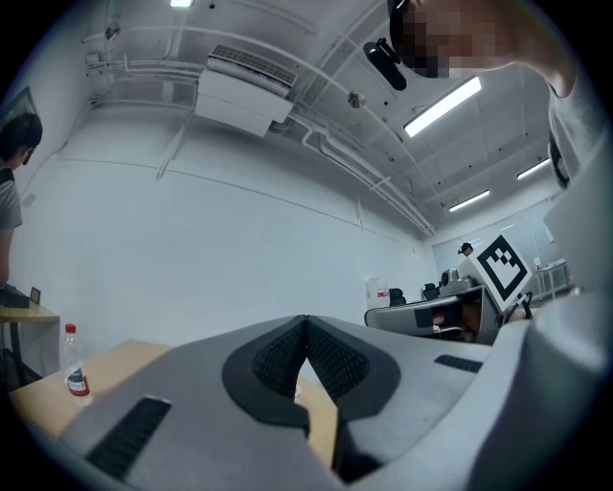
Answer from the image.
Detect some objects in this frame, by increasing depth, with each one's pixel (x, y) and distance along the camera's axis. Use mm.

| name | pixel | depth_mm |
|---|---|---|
| black office chair | [397, 298] | 2099 |
| black office chair | [430, 292] | 2957 |

